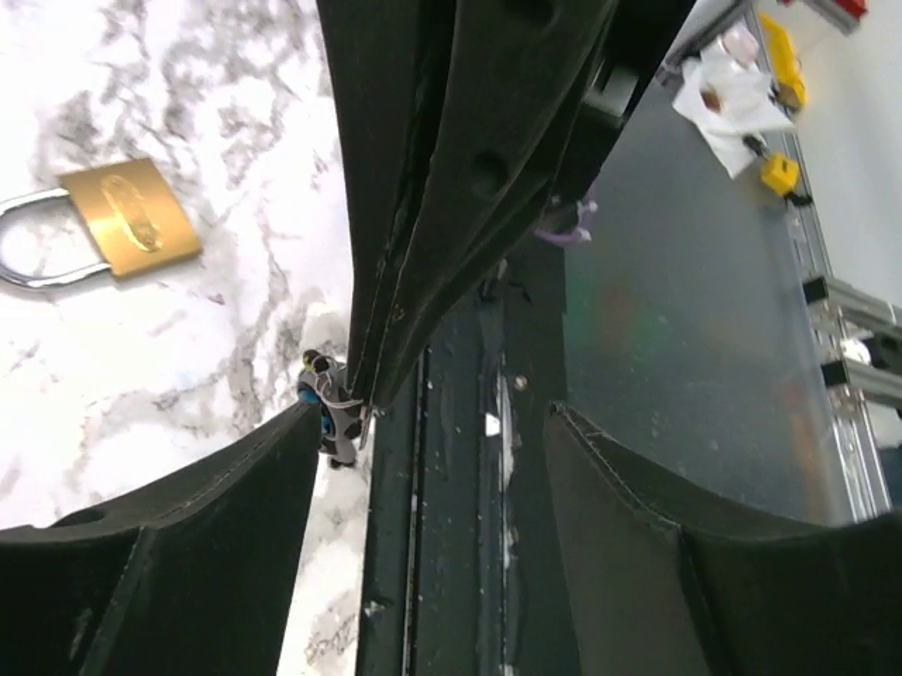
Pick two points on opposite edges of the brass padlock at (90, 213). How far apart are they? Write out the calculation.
True size: about 6.1 cm
Edges: (81, 170), (103, 272)
Size in pixels = sqrt((103 - 81)^2 + (272 - 170)^2) = 104 px
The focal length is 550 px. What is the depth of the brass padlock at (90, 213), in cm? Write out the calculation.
Depth = focal length * true size / size in pixels = 550 * 6.1 / 104 = 32.3 cm
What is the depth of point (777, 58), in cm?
247.1
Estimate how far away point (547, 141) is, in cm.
12.7
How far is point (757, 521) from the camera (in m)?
0.070
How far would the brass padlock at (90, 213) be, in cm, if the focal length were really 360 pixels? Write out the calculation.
Depth = focal length * true size / size in pixels = 360 * 6.1 / 104 = 21.1 cm
